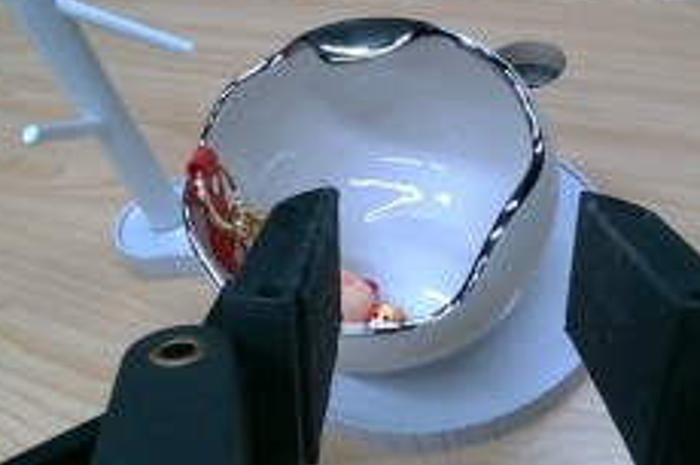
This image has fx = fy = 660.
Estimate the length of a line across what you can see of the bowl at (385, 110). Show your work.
Physical span ≈ 13.4 cm
Edge pixels: (233, 82), (525, 286)
Span in pixels = √((525 − 233)² + (286 − 82)²) = 356 px
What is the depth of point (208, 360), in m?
0.07
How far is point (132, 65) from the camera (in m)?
0.49
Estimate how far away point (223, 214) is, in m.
0.25
